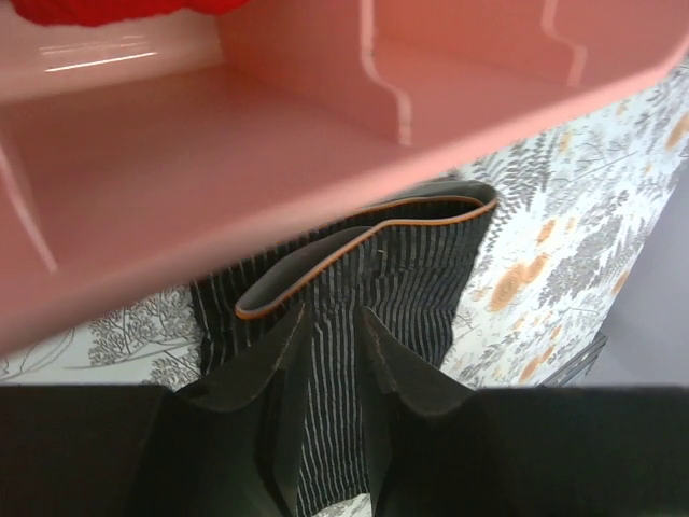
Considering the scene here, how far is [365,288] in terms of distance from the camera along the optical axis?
203 mm

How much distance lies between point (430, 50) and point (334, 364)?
16.0 cm

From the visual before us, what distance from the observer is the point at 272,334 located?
4.38 inches

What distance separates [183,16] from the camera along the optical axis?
0.370 ft

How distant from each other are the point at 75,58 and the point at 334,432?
0.781 feet

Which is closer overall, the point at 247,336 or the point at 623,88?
the point at 623,88

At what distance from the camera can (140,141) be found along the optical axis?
0.265ft

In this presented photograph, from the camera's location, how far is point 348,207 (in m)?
0.068

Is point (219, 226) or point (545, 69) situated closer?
point (219, 226)

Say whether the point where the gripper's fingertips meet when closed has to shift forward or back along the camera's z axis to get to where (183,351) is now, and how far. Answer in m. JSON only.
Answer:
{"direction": "forward", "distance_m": 0.021}

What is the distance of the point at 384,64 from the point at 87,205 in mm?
88

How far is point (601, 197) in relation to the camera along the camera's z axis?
38.8cm

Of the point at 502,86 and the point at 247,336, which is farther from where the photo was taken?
the point at 247,336

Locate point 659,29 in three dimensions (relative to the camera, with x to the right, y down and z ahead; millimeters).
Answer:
(97, -70, 125)

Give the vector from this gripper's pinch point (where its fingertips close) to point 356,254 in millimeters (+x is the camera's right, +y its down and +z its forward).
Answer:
(10, -21, 32)

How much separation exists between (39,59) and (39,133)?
2.8 centimetres

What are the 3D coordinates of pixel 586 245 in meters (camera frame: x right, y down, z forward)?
(0.253, -0.018, 0.424)

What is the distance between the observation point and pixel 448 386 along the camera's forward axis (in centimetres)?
7.9

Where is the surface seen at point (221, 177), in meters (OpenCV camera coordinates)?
(-0.019, -0.014, 0.068)

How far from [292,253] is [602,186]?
0.338m

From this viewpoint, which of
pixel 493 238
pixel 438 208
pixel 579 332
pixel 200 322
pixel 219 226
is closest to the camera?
pixel 219 226

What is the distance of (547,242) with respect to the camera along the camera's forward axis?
35.6cm

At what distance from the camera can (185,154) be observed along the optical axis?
0.248ft

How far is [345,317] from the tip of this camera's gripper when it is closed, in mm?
62

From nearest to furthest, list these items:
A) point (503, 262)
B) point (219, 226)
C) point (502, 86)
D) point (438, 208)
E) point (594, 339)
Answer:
point (219, 226) < point (502, 86) < point (438, 208) < point (503, 262) < point (594, 339)

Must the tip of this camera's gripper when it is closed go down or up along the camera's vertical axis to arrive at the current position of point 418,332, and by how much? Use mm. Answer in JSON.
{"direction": "down", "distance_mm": 26}

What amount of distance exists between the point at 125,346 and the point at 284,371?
94 mm
